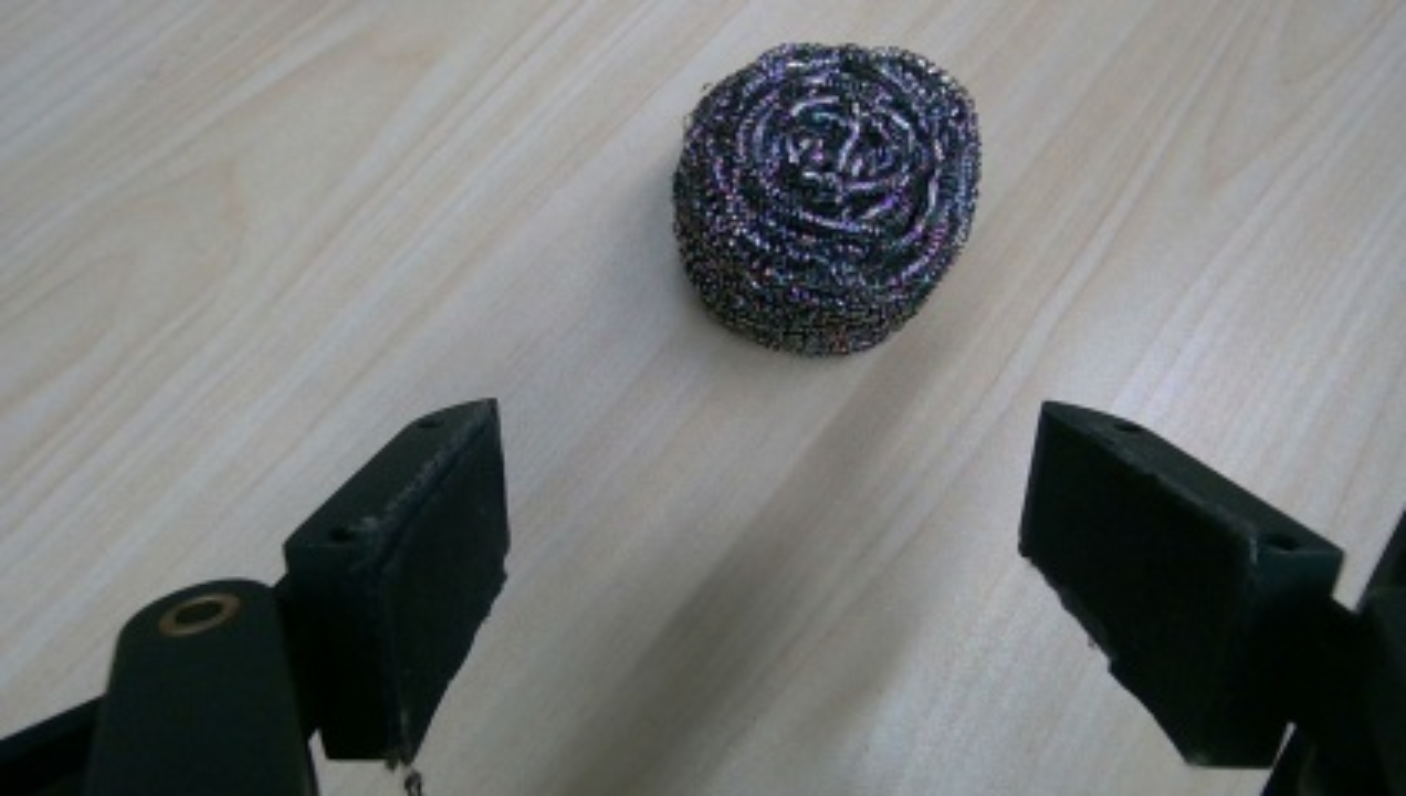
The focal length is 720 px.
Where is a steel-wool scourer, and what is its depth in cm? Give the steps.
Position in the image: (827, 197)
Endpoints: (674, 179), (973, 217)
Span in the image = sqrt((973 - 674)^2 + (217 - 179)^2) = 301 px
Real span ≈ 5.4 cm
Distance = focal length * real span / span in the image = 720 * 5.4 / 301 = 12.9 cm
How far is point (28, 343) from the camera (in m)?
0.155
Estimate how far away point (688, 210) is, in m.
0.134
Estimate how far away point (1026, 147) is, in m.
0.173
